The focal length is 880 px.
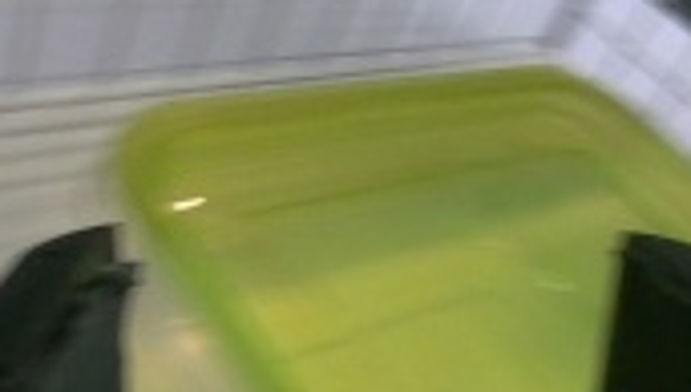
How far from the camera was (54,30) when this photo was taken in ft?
0.819

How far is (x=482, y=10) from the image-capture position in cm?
38.6

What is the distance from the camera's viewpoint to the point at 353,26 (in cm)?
32.8

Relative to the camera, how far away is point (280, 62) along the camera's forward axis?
289 mm

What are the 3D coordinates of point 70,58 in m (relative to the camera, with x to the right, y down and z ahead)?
(-0.077, -0.038, 0.243)

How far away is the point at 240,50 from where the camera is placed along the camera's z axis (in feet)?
0.929

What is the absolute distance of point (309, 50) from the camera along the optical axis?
0.302 meters

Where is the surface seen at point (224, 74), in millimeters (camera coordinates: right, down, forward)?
(-37, -37, 270)

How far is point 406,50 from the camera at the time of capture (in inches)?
13.11

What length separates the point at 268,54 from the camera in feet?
0.948

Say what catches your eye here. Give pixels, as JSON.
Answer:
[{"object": "container", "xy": [402, 309]}]
